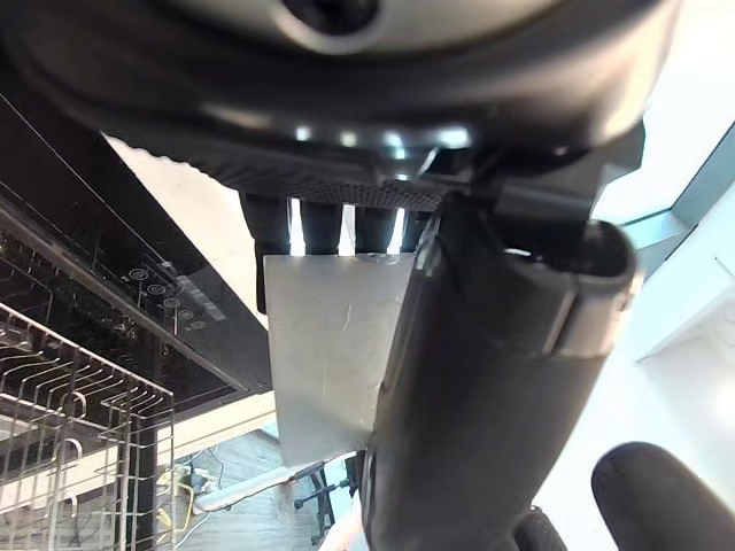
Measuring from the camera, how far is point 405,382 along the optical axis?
0.217 feet

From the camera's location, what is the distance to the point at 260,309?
0.123 metres

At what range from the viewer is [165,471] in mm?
545

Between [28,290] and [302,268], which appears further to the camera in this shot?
[28,290]

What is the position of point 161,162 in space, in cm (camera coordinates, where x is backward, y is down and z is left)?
(-22.3, -8.0, 14.1)

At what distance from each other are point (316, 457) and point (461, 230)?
0.100 metres

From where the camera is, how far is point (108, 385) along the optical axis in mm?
477

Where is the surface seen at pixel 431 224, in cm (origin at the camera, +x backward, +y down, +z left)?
(-6.4, -1.2, -0.9)

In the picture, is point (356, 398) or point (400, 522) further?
point (356, 398)

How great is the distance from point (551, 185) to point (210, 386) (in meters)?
0.625

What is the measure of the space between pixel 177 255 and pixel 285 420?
275 millimetres

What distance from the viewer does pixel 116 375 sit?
47.1 cm

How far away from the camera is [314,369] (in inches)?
4.50

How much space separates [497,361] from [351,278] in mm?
69

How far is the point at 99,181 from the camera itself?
0.845 ft

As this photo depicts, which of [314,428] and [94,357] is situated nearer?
[314,428]

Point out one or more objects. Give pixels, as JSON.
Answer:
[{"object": "cup", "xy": [327, 344]}]

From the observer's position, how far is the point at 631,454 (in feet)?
0.379
